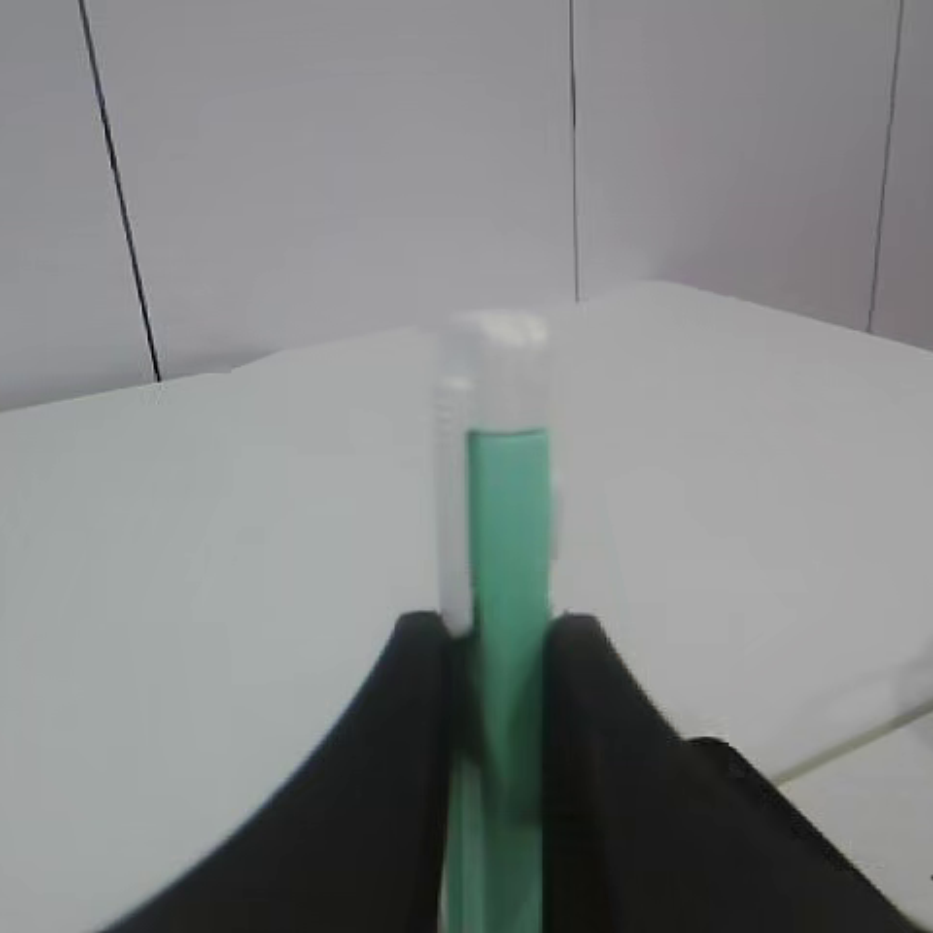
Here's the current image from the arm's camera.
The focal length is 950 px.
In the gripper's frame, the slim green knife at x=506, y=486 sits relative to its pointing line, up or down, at 2.7 cm up.
